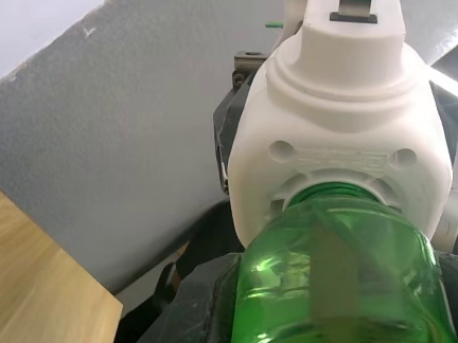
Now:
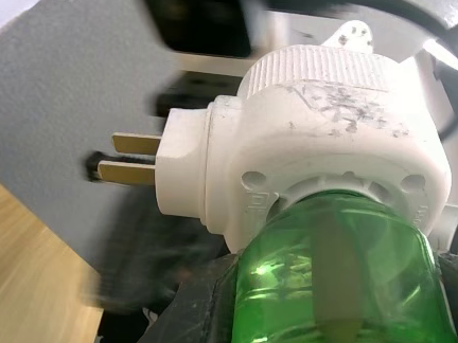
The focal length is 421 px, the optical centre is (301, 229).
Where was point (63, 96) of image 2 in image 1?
[76, 126]
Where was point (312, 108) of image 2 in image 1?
moved
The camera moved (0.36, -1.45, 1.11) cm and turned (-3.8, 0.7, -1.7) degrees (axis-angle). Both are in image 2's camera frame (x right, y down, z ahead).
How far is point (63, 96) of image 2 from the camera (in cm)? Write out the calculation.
Same point in image 1: (76, 126)
Lens distortion: small
Corrected for the turn = (76, 126) rotated by (3.8, -0.7, 1.7) degrees = (69, 88)
Parallax in y = 88 - 96 = -8 px, too small to triangulate
Estimated depth ~ 59.8 cm
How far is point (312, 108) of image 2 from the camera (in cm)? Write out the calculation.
Same point in image 1: it moved, so can't triangulate
Estimated depth ~ 9.1 cm
